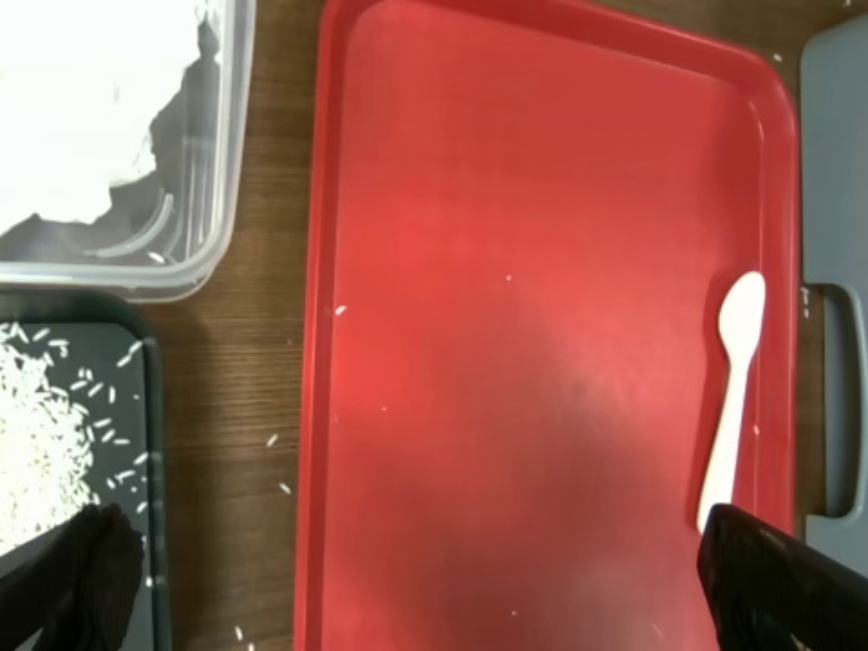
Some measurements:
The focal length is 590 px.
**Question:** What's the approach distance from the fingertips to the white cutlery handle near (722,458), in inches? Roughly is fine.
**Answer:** Estimated 8 in.

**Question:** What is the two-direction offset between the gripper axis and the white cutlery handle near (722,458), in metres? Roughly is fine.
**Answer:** It's 0.18 m right and 0.15 m down.

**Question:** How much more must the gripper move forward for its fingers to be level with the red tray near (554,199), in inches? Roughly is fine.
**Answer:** Roughly 10 in ahead of the tips.

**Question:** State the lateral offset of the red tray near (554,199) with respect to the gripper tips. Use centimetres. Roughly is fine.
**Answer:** Just about 7 cm right.

